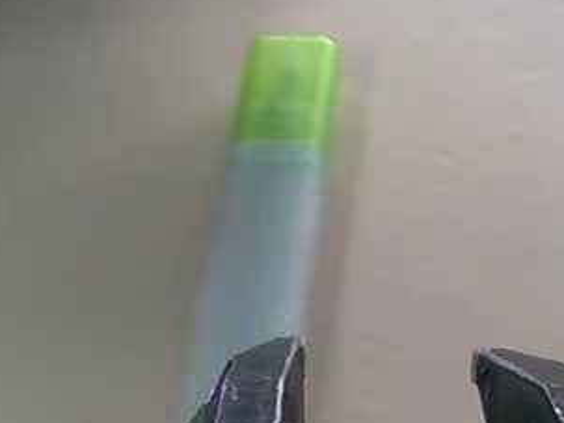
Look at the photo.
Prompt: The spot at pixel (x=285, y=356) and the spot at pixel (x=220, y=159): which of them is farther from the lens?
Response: the spot at pixel (x=220, y=159)

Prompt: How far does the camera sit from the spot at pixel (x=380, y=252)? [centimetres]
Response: 17.4 cm

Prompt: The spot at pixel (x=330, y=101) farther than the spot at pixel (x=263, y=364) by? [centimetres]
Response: 11.2 cm

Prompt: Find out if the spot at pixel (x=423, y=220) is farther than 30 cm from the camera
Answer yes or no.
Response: no

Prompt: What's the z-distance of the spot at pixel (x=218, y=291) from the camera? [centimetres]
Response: 17.1 cm

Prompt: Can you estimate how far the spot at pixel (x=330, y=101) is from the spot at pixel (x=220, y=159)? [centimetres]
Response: 3.2 cm

